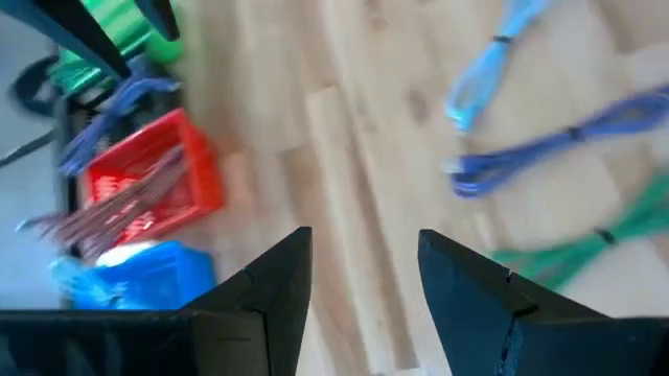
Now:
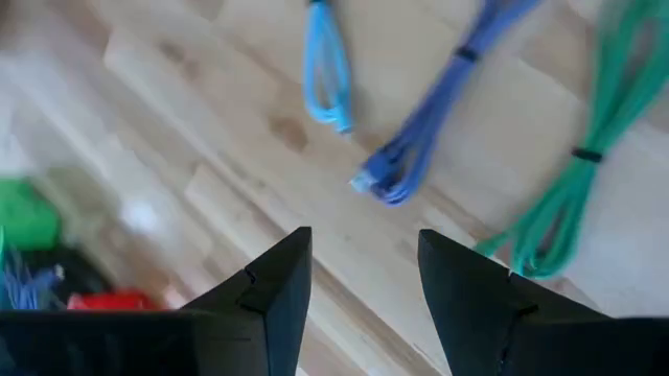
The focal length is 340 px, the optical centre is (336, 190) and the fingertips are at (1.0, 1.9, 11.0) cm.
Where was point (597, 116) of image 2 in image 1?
[625, 215]
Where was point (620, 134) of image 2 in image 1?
[633, 235]
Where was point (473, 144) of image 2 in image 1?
[538, 190]
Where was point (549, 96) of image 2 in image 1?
[603, 189]
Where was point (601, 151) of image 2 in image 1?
[616, 238]
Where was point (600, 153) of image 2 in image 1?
[615, 238]
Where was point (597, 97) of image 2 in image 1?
[632, 205]
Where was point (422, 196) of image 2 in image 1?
[480, 204]
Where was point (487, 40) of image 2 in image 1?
[593, 133]
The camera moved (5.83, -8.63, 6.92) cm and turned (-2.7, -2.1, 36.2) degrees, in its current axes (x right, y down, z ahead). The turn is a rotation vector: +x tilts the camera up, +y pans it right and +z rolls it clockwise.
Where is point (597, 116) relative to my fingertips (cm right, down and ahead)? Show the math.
In image 1: (625, 215)
Lens distortion: small
Corrected for the turn = (625, 215) rotated by (2.7, 2.1, -36.2) degrees = (601, 14)
Parallax in y = 14 − 116 = -102 px
Pixels from centre = 14 − 190 = -176 px
Depth = (focal length × move down − pixels from centre × move ahead) / parallax = (340 × (-8.63) − (-176) × 6.92) / (-102) = (-2934.2 − (-1217.92)) / (-102) = -1716.28 / (-102) = 16.8 cm
Right of the camera ≈ 13.1 cm
Down from the camera ≈ -3.7 cm
From the fingertips = (right, down, depth) − fingertips = (13.1, -3.7, 16.8) − (1.0, 1.9, 11.0) = (12.1, -5.6, 5.8) cm
Between the fingers? no
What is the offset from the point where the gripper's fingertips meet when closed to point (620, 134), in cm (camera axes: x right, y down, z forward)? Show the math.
In image 1: (633, 235)
Lens distortion: small
Corrected for the turn = (633, 235) rotated by (2.7, 2.1, -36.2) degrees = (620, 26)
Parallax in y = 26 − 134 = -108 px
Pixels from centre = 26 − 190 = -164 px
Depth = (focal length × move down − pixels from centre × move ahead) / parallax = (340 × (-8.63) − (-164) × 6.92) / (-108) = (-2934.2 − (-1134.88)) / (-108) = -1799.32 / (-108) = 16.7 cm
Right of the camera ≈ 14.2 cm
Down from the camera ≈ -2.8 cm
From the fingertips = (right, down, depth) − fingertips = (14.2, -2.8, 16.7) − (1.0, 1.9, 11.0) = (13.2, -4.7, 5.7) cm
Between the fingers? no
